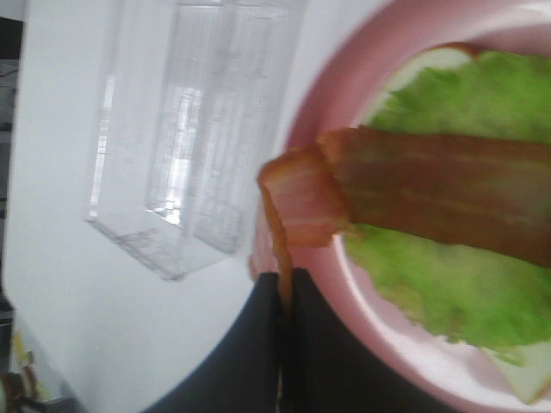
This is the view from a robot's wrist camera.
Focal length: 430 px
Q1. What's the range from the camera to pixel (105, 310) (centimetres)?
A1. Its depth is about 43.3 cm.

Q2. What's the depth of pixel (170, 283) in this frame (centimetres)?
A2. I'd estimate 35.6 cm.

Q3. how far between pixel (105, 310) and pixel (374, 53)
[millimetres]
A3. Around 363 mm, point to point.

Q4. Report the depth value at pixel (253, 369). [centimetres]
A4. 7.3 cm.

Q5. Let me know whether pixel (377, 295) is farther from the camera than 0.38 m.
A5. no

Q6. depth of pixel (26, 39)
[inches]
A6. Maybe 21.9 in.

